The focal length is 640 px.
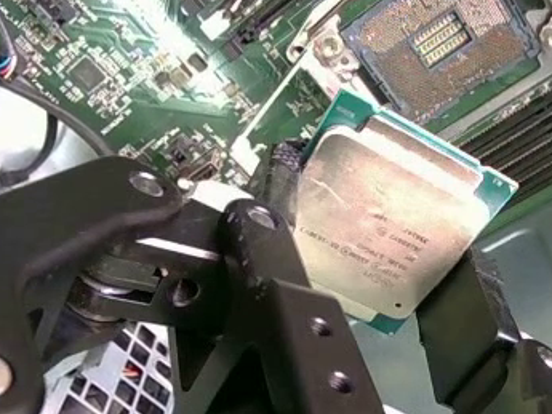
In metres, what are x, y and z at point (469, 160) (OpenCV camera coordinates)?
(0.044, -0.010, 0.141)

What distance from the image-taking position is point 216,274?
0.381 ft

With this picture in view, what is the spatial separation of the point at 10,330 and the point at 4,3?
0.22m

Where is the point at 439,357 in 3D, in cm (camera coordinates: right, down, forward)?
(3.7, 3.4, 13.9)

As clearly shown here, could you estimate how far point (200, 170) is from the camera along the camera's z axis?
28.2 centimetres

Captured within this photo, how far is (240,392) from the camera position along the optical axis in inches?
3.81

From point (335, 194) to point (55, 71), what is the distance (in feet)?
0.55

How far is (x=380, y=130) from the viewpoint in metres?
0.14

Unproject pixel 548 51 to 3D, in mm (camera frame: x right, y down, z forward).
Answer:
(105, -60, 241)

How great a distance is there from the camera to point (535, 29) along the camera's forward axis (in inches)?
9.35

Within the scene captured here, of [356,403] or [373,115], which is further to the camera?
[373,115]

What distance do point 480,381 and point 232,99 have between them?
0.570ft

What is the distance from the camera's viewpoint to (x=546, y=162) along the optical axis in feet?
0.87

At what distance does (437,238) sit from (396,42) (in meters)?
0.12

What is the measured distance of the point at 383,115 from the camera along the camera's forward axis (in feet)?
0.47

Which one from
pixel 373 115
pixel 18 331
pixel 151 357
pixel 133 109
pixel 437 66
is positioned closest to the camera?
pixel 18 331

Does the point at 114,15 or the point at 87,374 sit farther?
the point at 87,374

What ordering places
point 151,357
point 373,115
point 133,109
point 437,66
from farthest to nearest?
1. point 151,357
2. point 133,109
3. point 437,66
4. point 373,115

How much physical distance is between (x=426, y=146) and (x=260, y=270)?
0.192ft

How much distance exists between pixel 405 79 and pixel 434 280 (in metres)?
0.12

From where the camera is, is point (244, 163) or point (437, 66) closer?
point (437, 66)

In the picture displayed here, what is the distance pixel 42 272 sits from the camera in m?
0.09

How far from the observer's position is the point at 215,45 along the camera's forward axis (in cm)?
25.5
